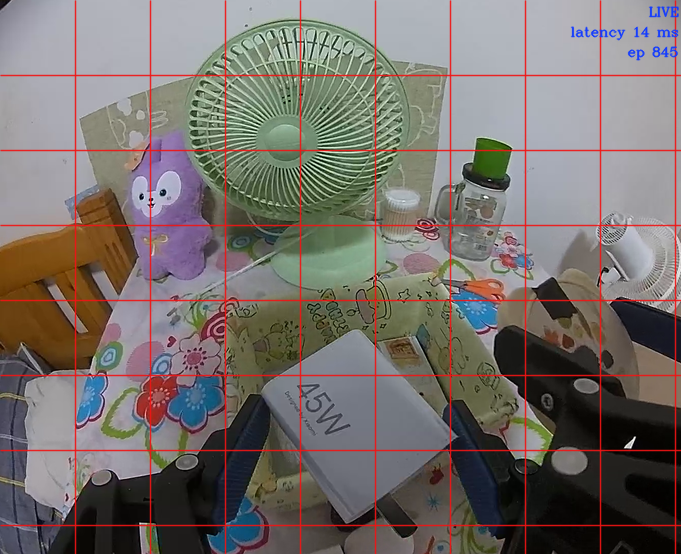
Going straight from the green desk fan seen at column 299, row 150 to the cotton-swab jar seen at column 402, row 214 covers 26 centimetres.
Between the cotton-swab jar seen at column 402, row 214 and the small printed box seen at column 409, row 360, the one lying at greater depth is the cotton-swab jar.
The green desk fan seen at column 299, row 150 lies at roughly 26 centimetres from the camera.
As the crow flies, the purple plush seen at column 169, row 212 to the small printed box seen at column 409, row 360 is 37 centimetres.
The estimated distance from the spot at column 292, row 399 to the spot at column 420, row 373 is 21 centimetres.
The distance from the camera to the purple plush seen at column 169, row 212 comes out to 39 centimetres.
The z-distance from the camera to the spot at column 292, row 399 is 10 centimetres.
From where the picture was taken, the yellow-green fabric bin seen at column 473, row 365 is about 23 centimetres away.
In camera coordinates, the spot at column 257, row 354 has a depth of 29 centimetres.
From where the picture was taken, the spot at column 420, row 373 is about 28 centimetres away.
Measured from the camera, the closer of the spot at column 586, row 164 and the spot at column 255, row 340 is the spot at column 255, row 340.
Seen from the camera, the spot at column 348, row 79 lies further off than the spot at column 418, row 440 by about 13 centimetres.
